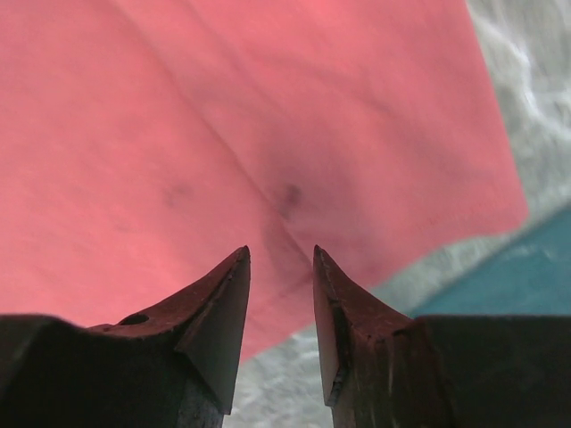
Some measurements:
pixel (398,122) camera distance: 15.5cm
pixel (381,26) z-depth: 13.1cm
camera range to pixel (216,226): 16.6cm
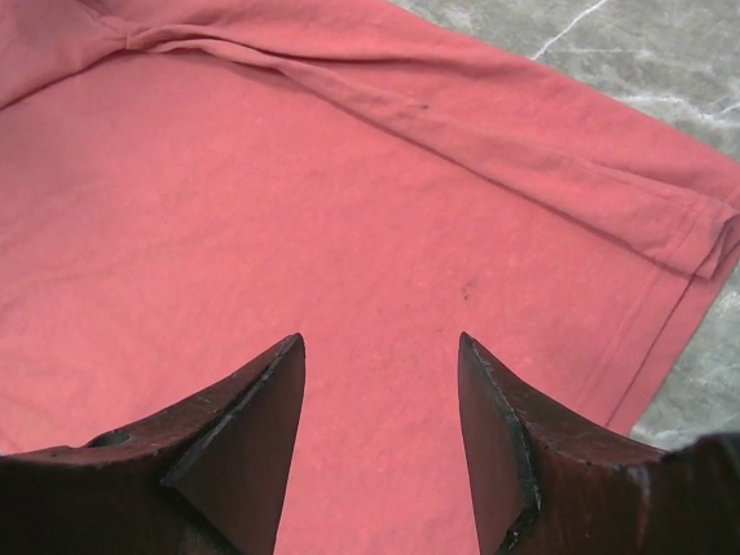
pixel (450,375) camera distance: 29.5cm
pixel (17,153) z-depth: 38.8cm
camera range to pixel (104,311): 35.6cm
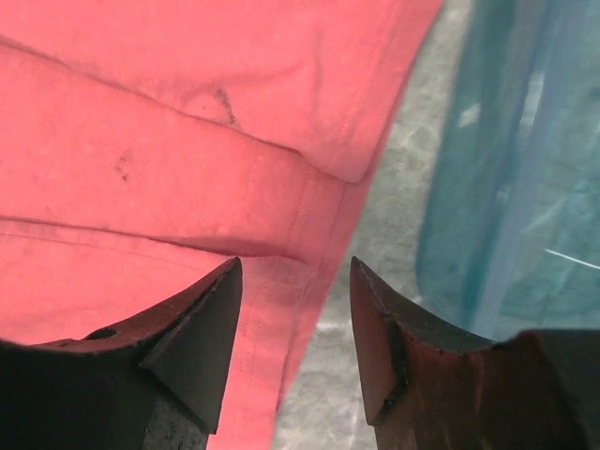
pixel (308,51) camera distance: 17.1cm
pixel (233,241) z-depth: 18.5cm
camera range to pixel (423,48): 18.6cm
